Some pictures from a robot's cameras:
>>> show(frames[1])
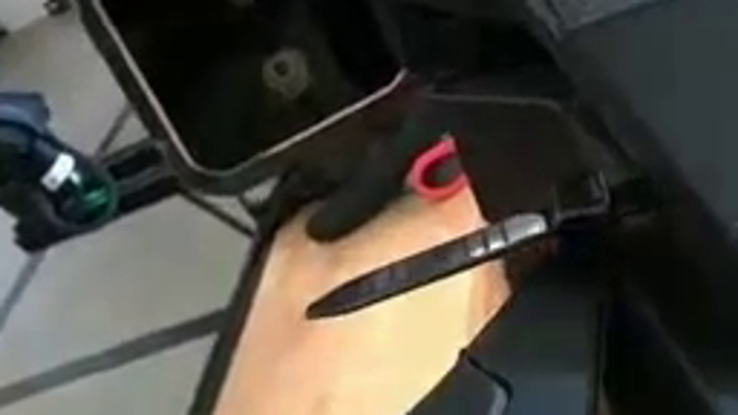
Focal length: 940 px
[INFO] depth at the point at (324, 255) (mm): 587
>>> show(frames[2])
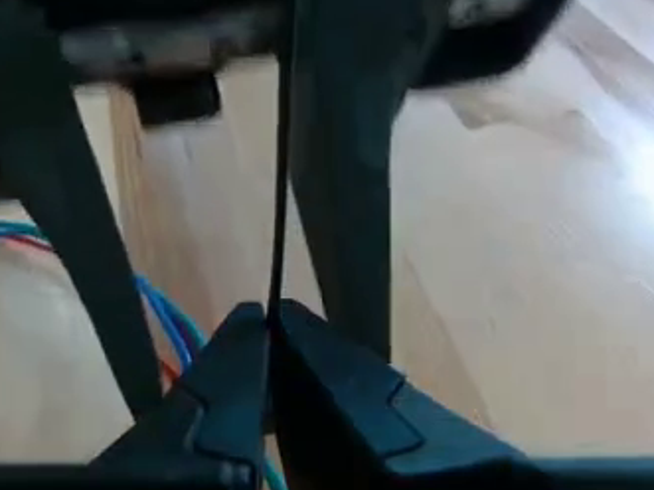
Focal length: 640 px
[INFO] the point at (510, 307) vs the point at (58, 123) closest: point at (58, 123)
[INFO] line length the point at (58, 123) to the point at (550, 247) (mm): 166
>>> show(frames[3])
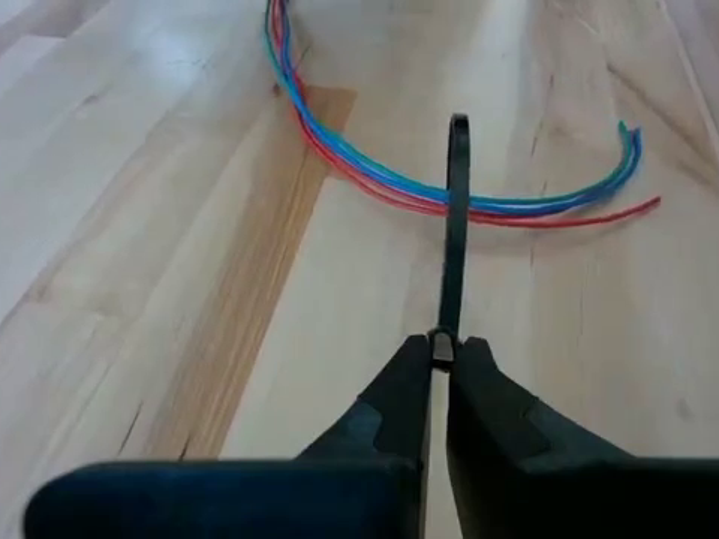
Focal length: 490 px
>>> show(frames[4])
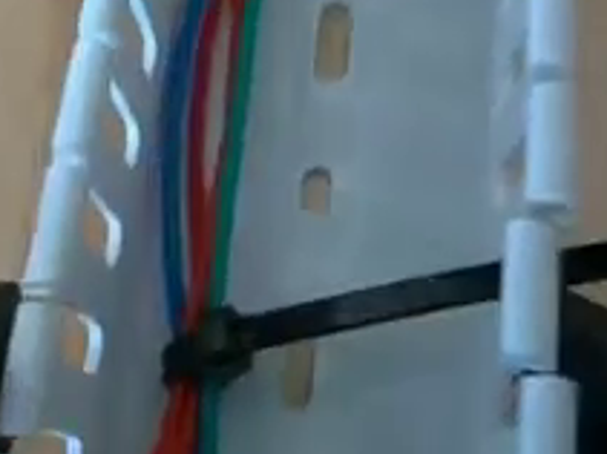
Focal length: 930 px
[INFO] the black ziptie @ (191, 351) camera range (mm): 126
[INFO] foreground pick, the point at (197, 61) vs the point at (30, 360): point at (30, 360)
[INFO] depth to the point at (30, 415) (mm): 90
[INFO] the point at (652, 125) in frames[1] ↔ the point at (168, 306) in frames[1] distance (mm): 2339
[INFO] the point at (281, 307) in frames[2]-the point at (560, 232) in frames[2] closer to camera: point at (281, 307) in frames[2]
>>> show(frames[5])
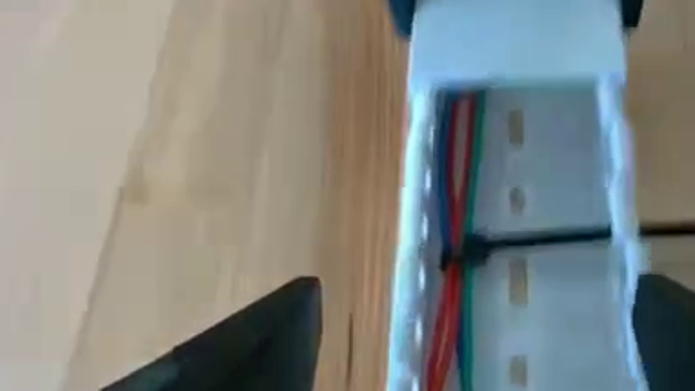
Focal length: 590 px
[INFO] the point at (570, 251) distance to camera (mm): 169
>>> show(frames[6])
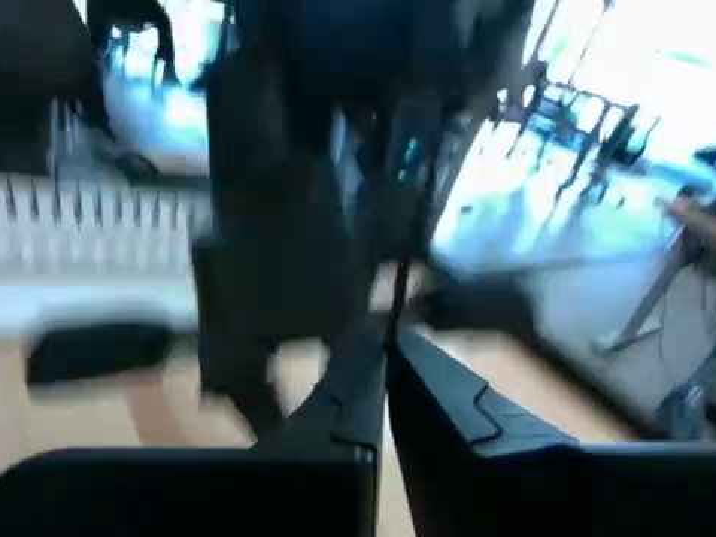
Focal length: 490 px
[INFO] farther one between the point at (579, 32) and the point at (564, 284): point at (579, 32)
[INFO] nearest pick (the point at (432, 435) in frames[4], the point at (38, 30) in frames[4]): point at (432, 435) in frames[4]
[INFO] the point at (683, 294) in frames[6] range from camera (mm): 2236
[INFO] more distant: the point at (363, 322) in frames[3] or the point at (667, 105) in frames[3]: point at (667, 105) in frames[3]
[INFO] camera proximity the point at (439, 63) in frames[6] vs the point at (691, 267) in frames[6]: point at (439, 63) in frames[6]
